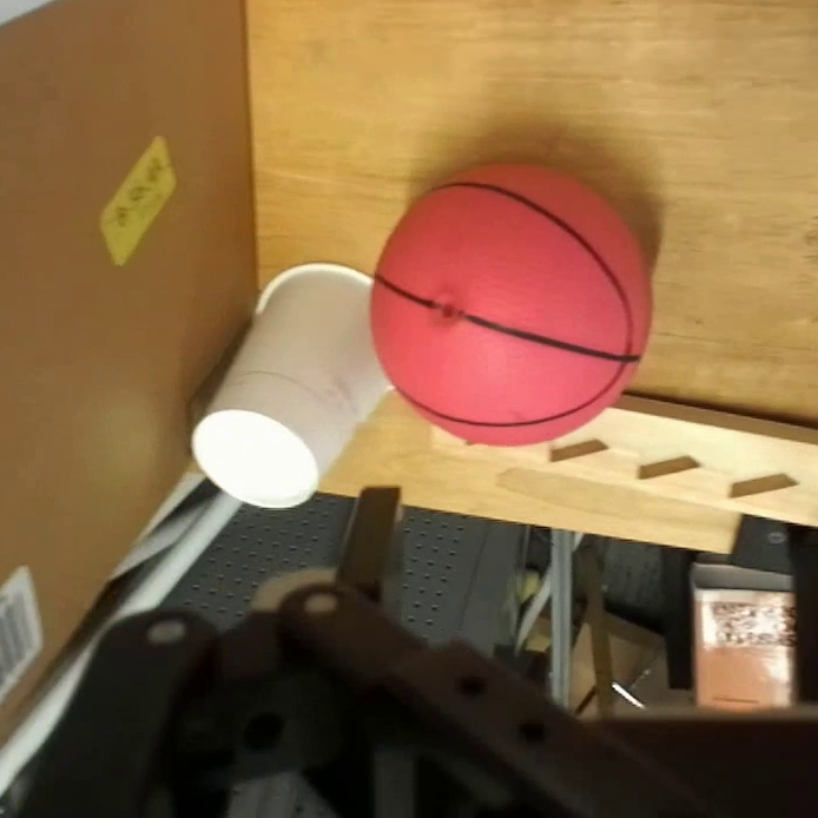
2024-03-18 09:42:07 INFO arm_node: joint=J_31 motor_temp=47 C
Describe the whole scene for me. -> A ball with dark lines and a white cup lying on its side are on a light wooden surface, next to a brown panel with a yellow label. Dark gripper parts reach in from the bottom of the view. Beyond the wood's edge there is a dark perforated surface and some clutter, including a small box.
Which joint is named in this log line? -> The joint named in the log line is J_31.
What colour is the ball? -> The ball is pinkish red with thin black lines.
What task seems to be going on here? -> Possibly picking up the cup or ball
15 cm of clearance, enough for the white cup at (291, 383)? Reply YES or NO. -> YES
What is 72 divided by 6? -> 72 divided by 6 is 12.
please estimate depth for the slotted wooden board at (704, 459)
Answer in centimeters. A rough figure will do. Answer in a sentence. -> I'd estimate 45 cm.
